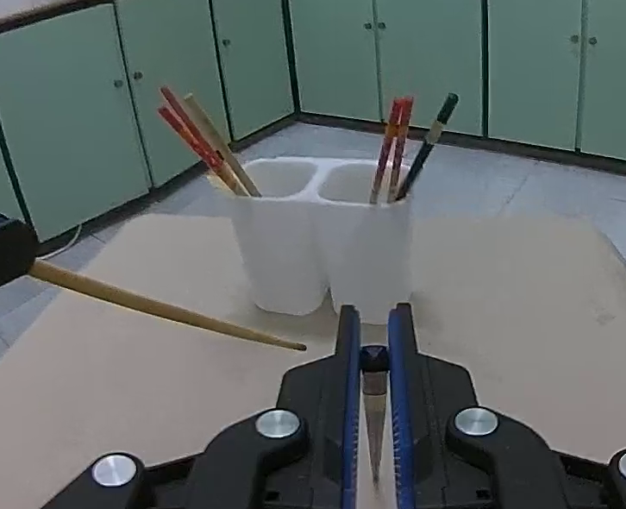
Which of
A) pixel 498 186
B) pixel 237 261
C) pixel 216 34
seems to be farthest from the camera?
pixel 216 34

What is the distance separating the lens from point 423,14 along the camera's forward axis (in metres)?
1.817

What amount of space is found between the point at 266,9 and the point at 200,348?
2.020m

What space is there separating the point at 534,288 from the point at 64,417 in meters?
0.423

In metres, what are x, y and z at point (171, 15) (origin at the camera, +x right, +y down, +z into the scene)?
(-0.534, -0.840, 1.732)

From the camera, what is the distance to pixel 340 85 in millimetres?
2243

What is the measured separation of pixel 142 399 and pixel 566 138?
5.764 ft

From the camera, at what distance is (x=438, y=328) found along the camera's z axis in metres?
0.434

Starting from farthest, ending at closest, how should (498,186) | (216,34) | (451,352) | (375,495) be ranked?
(216,34) > (498,186) > (451,352) > (375,495)

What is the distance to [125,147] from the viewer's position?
174.6cm

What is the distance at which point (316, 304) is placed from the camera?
47.5cm

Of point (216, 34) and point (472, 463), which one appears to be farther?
point (216, 34)

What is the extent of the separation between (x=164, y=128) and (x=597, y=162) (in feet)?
5.198

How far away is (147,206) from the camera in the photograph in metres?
1.889

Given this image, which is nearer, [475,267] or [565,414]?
[565,414]

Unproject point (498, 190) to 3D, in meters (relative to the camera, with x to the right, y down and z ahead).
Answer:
(0.617, -0.207, 1.681)

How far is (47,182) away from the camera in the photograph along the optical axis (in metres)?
1.570

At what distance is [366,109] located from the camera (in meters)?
2.221

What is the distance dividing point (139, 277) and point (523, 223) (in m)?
0.425

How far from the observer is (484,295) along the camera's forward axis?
460 millimetres

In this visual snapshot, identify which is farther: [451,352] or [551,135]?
[551,135]

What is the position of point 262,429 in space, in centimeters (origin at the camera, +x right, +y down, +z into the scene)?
(-0.9, 2.9, 8.4)

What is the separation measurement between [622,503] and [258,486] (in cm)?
5.3
